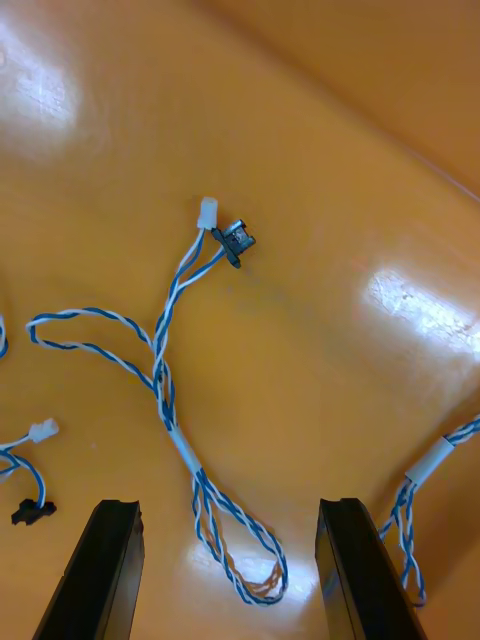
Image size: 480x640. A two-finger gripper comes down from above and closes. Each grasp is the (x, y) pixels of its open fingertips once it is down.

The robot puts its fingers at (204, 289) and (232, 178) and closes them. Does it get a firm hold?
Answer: No

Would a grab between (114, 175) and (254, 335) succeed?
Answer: No

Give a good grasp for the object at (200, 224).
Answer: [[160, 161], [274, 298]]

